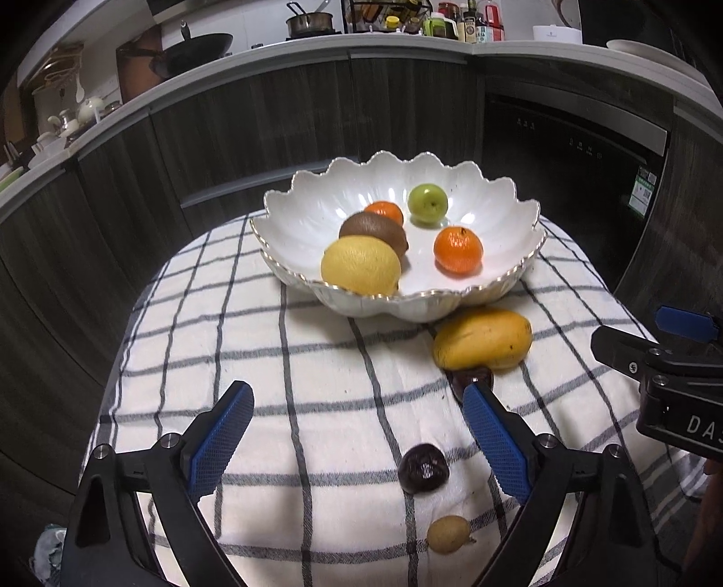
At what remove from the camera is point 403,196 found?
1.162 ft

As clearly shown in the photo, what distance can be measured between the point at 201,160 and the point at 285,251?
0.675m

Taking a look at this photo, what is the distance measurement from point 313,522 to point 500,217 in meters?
0.330

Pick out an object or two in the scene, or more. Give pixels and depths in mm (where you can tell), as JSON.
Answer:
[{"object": "counter", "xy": [407, 45]}, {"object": "white scalloped bowl", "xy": [506, 217], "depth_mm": 265}, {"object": "green apple", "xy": [427, 203], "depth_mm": 295}, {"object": "lemon", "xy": [360, 265], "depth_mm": 191}, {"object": "yellow mango", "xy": [482, 339], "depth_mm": 173}, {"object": "small tan fruit", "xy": [448, 534], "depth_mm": 99}]

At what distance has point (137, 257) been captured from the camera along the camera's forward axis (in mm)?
788

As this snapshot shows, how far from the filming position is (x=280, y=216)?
0.923 ft

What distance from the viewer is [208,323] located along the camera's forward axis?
0.801 ft

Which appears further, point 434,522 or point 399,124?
point 399,124

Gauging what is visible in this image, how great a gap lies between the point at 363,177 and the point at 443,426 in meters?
0.319

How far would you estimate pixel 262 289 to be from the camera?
10.78 inches

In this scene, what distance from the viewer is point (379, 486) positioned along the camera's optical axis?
0.456 ft

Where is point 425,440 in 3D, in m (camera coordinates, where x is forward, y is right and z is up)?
(0.158, 0.043, -0.084)

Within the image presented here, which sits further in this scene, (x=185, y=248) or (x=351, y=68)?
(x=351, y=68)

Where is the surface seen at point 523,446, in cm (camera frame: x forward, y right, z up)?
(6.5, 4.9, -4.1)

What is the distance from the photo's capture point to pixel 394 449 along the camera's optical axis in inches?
6.16

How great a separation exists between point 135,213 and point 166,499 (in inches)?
40.25

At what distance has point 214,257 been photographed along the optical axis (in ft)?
1.082

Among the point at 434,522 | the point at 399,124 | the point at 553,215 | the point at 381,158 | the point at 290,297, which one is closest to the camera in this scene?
the point at 434,522
